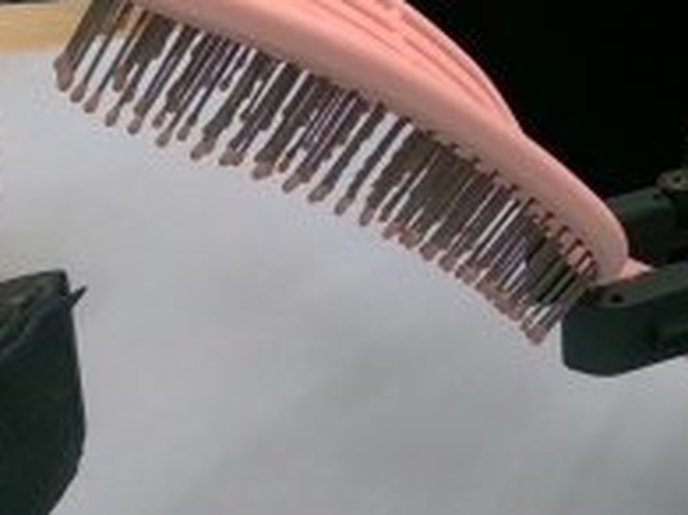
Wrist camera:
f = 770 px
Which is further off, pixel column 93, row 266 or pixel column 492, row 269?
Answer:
pixel column 93, row 266
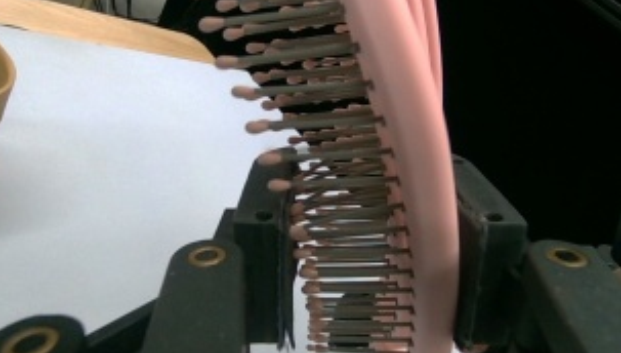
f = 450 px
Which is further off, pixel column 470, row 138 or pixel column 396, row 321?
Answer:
pixel column 470, row 138
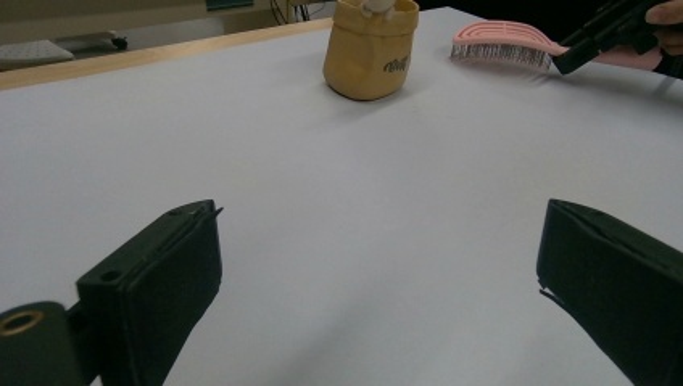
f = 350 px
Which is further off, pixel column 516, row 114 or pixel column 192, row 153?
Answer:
pixel column 516, row 114
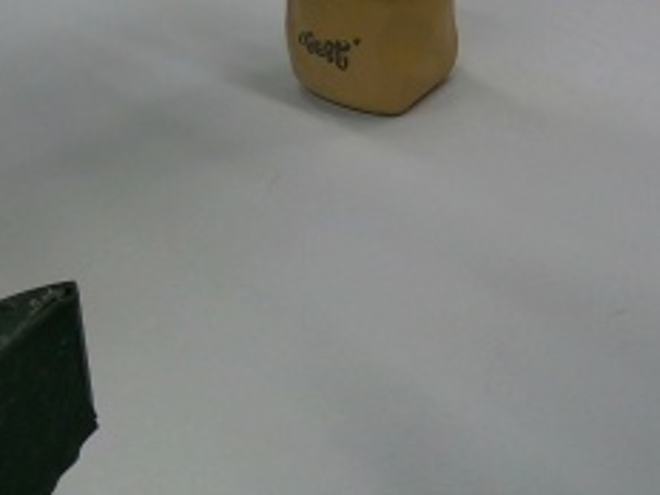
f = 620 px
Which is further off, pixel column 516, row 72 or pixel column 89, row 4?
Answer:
pixel column 89, row 4
